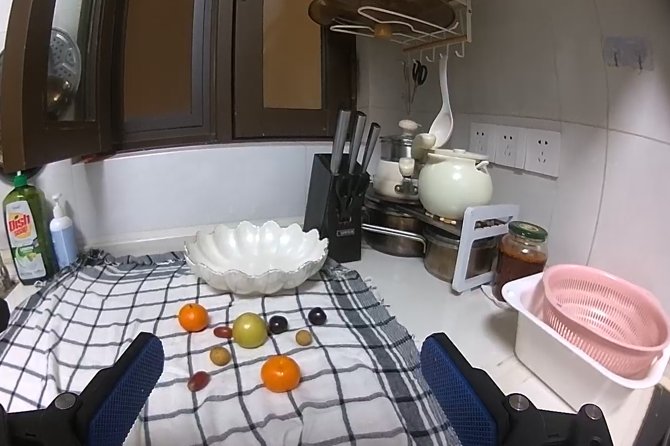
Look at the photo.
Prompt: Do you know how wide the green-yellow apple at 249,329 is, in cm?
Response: I'd estimate 4.7 centimeters.

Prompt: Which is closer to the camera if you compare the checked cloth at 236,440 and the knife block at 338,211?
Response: The checked cloth is the nearer one.

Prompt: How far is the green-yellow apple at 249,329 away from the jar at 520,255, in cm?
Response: I get 46.9 centimeters.

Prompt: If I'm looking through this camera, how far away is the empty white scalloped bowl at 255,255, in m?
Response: Around 0.700 meters.

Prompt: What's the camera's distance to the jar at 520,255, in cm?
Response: Roughly 44.6 centimeters.

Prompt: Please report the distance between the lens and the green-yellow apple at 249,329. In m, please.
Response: That's 0.402 meters.

